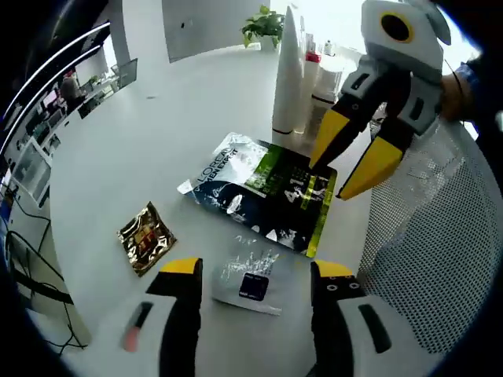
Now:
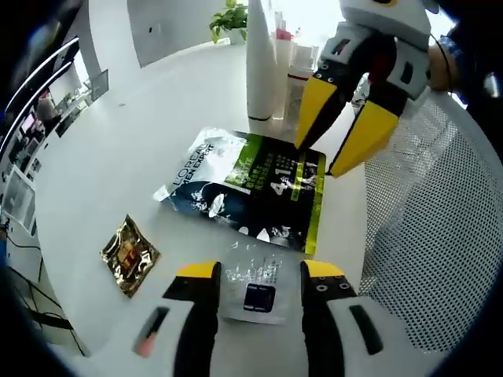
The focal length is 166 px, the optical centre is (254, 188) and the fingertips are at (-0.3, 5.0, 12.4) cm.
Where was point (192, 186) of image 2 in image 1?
[215, 184]
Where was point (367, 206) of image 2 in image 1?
[369, 221]
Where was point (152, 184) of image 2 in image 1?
[175, 177]
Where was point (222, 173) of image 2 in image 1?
[243, 176]
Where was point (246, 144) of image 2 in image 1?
[267, 152]
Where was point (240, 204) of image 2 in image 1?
[256, 206]
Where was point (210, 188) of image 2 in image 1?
[230, 187]
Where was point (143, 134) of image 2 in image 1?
[171, 130]
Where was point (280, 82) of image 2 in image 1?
[305, 100]
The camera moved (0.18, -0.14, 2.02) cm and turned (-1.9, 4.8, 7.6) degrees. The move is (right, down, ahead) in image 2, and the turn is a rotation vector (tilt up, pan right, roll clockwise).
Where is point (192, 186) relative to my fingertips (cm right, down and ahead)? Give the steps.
In image 1: (215, 184)
Lens distortion: small
Without the rotation = (215, 184) rotated by (1.9, -4.8, -7.6) degrees = (199, 185)
Disparity in x = 199 - 192 = 7 px, too small to triangulate
Estimated depth ≈ 15.7 cm
Right of the camera ≈ -6.1 cm
Down from the camera ≈ -0.2 cm
Offset = (right, down, depth) - fingertips = (-6.1, -0.2, 15.7) - (-0.3, 5.0, 12.4) = (-5.8, -5.2, 3.3) cm
Would closing now pinch that exact spot? no
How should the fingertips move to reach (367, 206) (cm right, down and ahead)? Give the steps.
In image 1: (369, 221)
Lens distortion: too large to triangulate
Estimated depth ≈ 15.2 cm
Right of the camera ≈ 12.5 cm
Down from the camera ≈ 2.0 cm
Offset = (right, down, depth) - fingertips = (12.5, 2.0, 15.2) - (-0.3, 5.0, 12.4) = (12.8, -3.0, 2.8) cm
Would closing now pinch that exact spot? no
